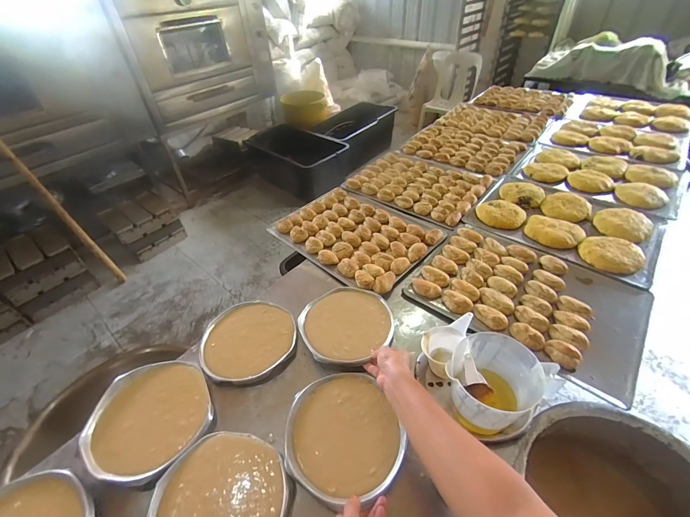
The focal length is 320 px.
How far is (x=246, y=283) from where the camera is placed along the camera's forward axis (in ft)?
6.62

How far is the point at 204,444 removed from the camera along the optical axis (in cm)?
53.3

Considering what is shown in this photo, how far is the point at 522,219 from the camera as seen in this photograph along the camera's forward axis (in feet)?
3.03

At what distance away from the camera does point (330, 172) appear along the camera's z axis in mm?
2417

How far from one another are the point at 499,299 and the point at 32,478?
0.90m

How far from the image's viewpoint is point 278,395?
0.61m

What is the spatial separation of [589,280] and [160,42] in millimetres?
2668

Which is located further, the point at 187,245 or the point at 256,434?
the point at 187,245

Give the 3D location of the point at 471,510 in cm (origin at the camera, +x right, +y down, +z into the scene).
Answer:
(13.5, 27.1, 34.1)

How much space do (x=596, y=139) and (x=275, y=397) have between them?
1541mm

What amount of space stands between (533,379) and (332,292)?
43.0cm

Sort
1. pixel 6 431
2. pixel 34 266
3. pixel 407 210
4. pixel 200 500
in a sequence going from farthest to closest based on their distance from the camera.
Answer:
pixel 34 266, pixel 6 431, pixel 407 210, pixel 200 500

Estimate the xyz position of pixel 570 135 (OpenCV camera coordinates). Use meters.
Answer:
(0.939, -0.512, 1.326)

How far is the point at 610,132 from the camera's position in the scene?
4.291 feet

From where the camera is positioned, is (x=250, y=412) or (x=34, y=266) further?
(x=34, y=266)

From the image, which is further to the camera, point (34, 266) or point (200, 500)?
point (34, 266)

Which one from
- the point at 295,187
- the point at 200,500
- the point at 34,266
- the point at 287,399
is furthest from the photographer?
the point at 295,187

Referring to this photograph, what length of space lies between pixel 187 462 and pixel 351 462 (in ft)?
0.87

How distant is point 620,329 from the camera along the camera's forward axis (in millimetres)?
658

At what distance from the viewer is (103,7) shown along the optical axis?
1912 millimetres

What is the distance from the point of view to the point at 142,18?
6.416 ft

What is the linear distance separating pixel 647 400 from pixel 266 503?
1.69 m

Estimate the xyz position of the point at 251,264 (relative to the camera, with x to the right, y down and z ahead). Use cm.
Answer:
(-63.2, 4.0, 214.9)
